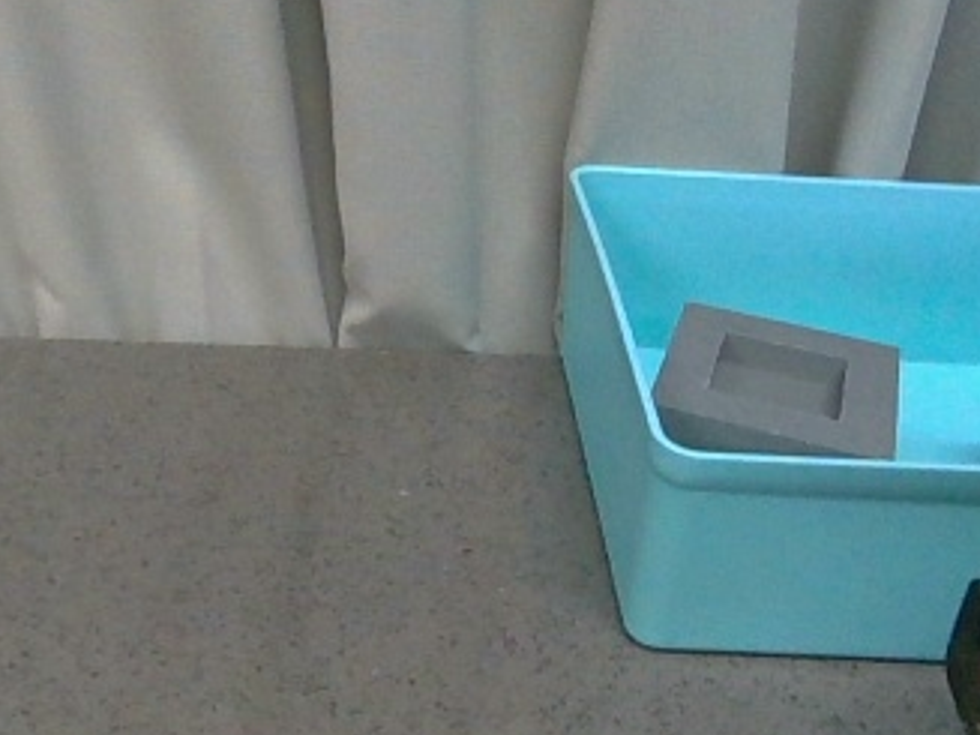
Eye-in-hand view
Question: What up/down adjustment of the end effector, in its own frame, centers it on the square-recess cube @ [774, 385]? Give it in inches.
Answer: 6.7 in down

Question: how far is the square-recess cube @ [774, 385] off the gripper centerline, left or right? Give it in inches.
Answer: 7.0 in to the right

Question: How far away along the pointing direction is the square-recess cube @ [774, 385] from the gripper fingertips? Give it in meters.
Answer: about 0.351 m

